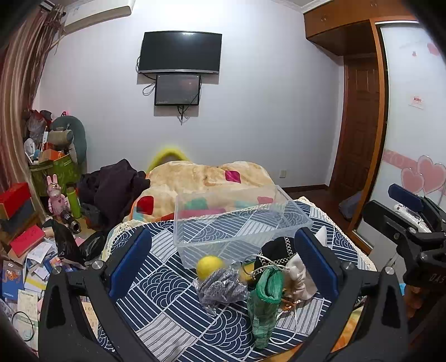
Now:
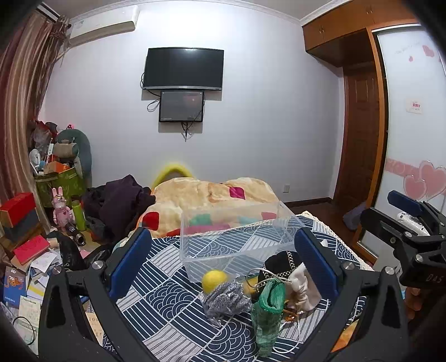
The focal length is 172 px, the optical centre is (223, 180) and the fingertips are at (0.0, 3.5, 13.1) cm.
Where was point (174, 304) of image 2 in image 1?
[168, 291]
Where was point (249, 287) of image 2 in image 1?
[245, 274]
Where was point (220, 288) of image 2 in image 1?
[215, 274]
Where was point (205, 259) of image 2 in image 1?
[199, 244]
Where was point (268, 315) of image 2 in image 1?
[265, 306]
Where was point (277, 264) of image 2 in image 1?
[274, 250]
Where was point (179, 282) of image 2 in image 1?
[173, 268]
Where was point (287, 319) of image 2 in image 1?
[284, 308]
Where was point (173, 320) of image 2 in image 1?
[167, 309]
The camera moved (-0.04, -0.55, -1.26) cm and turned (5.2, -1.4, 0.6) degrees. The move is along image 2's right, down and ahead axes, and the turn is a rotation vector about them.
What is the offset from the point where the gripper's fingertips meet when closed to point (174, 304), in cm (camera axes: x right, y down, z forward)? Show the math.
In image 1: (168, 291)
Lens distortion: too large to triangulate
Depth: about 23.1 cm
Right of the camera: about -8.5 cm
Down from the camera: about 21.6 cm
Offset = (right, down, depth) - fingertips = (-8.5, 21.6, 23.1) - (0.0, 3.5, 13.1) = (-8.5, 18.1, 10.0) cm
Between the fingers? no
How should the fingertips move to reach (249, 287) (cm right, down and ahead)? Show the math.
In image 1: (245, 274)
Lens distortion: too large to triangulate
Depth: about 22.9 cm
Right of the camera: about 4.2 cm
Down from the camera: about 16.9 cm
Offset = (right, down, depth) - fingertips = (4.2, 16.9, 22.9) - (0.0, 3.5, 13.1) = (4.2, 13.4, 9.8) cm
Between the fingers? no
